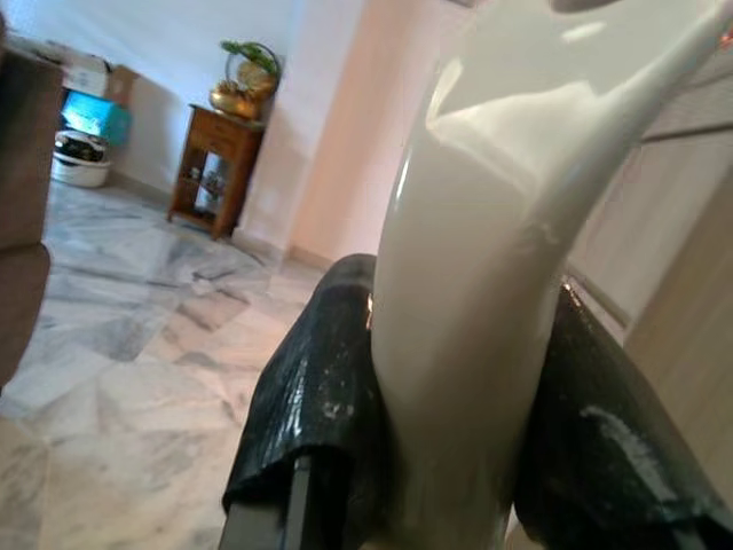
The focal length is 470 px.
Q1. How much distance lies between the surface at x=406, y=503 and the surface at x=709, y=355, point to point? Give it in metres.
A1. 0.929 metres.

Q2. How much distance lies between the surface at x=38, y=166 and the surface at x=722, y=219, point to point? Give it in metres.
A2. 1.242 metres.

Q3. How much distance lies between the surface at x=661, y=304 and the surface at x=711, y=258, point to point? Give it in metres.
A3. 0.105 metres.

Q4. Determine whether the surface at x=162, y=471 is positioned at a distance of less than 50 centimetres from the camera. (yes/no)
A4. No.

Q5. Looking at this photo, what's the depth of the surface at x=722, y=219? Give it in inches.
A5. 30.3 inches.

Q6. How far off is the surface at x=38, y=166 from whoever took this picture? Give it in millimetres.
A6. 906 millimetres.

